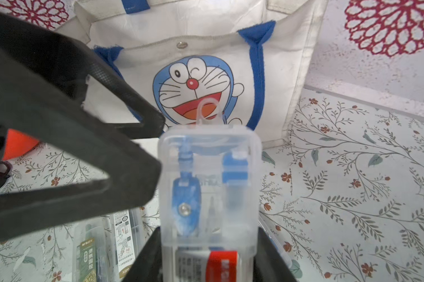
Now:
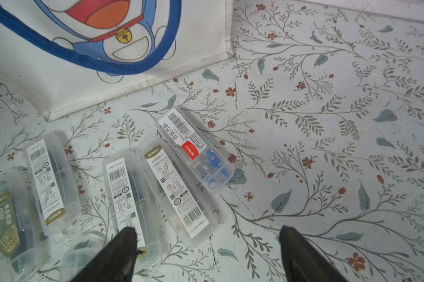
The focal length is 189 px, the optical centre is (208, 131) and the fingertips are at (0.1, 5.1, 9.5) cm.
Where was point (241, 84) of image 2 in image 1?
[295, 172]
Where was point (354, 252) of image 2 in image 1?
out of view
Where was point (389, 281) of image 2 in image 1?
out of view
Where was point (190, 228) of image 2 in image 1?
out of view
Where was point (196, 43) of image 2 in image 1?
[258, 131]
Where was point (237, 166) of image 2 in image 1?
[292, 257]
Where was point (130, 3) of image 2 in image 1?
[217, 105]
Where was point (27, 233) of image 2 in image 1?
[102, 281]
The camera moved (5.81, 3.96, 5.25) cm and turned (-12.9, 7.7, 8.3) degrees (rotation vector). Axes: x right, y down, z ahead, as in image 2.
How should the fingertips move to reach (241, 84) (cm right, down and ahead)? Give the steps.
Same point in image 1: (295, 172)
Lens distortion: small, but non-square pixels can throw off triangulation
Depth ≈ 30.2 cm
Right of the camera ≈ 5.2 cm
Down from the camera ≈ -7.0 cm
Offset = (right, down, depth) - fingertips = (5.2, -7.0, 30.2) - (0.1, 5.1, 9.5) = (5.1, -12.1, 20.7) cm
Between the fingers? no
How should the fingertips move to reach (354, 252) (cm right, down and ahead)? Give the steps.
Same point in image 1: out of view, so can't triangulate
Depth ≈ 20.6 cm
Right of the camera ≈ 15.9 cm
Down from the camera ≈ 12.4 cm
Offset = (right, down, depth) - fingertips = (15.9, 12.4, 20.6) - (0.1, 5.1, 9.5) = (15.8, 7.3, 11.1) cm
Between the fingers? no
